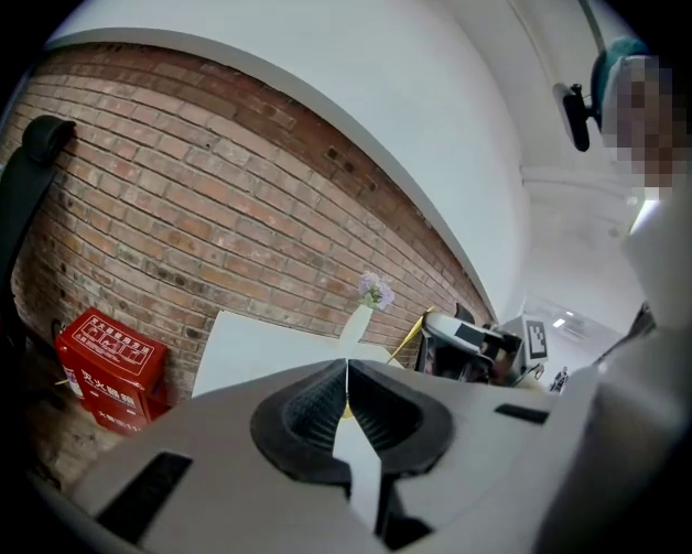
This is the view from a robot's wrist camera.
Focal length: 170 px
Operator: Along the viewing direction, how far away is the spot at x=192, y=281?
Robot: About 16.4 in.
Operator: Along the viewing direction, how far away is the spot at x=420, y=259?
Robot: About 33.4 in.
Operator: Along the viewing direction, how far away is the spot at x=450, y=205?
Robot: About 24.9 in.
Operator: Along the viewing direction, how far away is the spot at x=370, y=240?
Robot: About 26.4 in.
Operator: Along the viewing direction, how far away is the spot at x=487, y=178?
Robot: About 29.8 in.
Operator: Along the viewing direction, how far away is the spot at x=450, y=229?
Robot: About 26.8 in.
